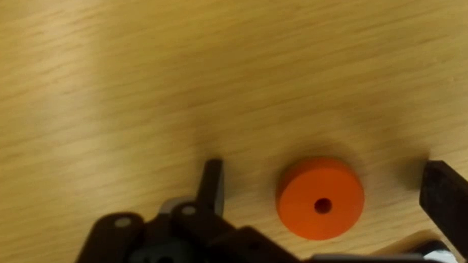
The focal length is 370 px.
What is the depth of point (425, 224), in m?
0.170
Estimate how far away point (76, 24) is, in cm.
13.3
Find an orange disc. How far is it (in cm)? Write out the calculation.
Location: (321, 194)
Endpoints: (276, 198), (364, 198)
Size in pixels = 364 − 276 = 88 px
True size ≈ 3.6 cm
Distance from the camera = focal length × true size ÷ size in pixels = 370 × 3.6 ÷ 88 = 15.1 cm
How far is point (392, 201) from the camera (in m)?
0.165
